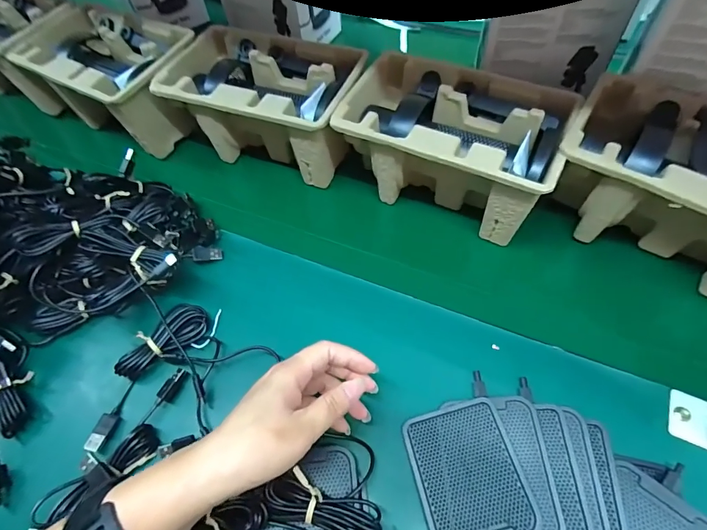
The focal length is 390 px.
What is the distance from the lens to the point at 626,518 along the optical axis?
10.92 inches

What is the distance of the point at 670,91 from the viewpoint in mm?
395

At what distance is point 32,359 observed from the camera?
0.381m

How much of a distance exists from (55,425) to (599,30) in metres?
0.700

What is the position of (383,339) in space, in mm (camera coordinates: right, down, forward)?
(30, 74, 388)

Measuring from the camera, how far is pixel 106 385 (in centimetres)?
37.1

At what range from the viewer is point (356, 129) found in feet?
1.287

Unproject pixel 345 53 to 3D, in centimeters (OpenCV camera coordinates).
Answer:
(-0.9, -25.9, 47.5)

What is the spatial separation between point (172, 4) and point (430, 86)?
0.531 metres

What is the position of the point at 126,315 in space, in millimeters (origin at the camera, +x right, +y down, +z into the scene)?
(-234, 53, 401)

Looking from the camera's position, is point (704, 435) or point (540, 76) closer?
point (704, 435)

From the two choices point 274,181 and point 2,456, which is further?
point 274,181

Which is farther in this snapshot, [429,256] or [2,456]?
[429,256]

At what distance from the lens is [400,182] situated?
43.3cm

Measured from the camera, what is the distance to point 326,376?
31.1 centimetres

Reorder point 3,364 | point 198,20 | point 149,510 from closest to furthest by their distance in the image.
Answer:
point 149,510
point 3,364
point 198,20

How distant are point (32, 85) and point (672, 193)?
788 mm

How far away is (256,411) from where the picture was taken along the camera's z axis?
237mm

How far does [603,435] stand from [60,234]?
0.515 meters

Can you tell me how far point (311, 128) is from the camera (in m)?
0.403

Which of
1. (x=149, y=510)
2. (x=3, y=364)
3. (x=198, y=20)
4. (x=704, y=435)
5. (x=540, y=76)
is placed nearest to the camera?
(x=149, y=510)

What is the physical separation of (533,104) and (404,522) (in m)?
0.413

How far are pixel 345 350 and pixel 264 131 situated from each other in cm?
30.2
